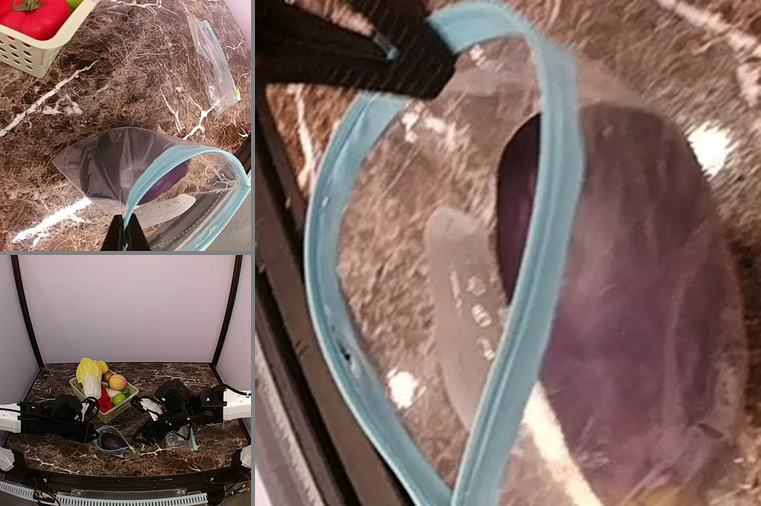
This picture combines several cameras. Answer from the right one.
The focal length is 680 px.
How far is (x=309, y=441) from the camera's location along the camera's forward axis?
0.302 m

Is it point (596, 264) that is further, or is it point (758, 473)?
point (758, 473)

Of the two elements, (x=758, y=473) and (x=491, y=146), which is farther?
(x=491, y=146)

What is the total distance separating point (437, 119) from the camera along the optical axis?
0.320m

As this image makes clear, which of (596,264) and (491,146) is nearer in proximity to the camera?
(596,264)

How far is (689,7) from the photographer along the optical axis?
0.279 metres

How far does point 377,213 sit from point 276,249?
67 millimetres

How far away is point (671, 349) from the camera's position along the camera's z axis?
172 millimetres

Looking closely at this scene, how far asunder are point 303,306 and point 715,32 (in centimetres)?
23.2

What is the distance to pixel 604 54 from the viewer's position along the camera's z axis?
0.291 metres

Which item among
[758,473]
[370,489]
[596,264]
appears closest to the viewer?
[596,264]

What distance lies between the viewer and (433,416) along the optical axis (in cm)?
28.0

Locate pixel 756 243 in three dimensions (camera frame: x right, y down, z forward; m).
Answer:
(0.092, -0.004, 0.240)

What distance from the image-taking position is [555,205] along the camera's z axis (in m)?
0.143

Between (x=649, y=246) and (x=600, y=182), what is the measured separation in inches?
0.84

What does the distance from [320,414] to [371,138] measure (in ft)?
0.541

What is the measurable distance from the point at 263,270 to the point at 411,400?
124 mm

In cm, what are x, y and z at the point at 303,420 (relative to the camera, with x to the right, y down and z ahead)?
(-9.9, 7.8, 30.6)

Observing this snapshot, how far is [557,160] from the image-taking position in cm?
14.2

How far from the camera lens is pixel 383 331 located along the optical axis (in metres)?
0.301

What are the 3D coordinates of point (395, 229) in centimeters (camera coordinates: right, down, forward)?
(-5.3, -1.1, 31.4)

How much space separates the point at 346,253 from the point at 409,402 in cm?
8.2

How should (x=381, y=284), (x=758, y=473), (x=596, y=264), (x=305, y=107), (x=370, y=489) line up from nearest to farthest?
1. (x=596, y=264)
2. (x=758, y=473)
3. (x=370, y=489)
4. (x=381, y=284)
5. (x=305, y=107)
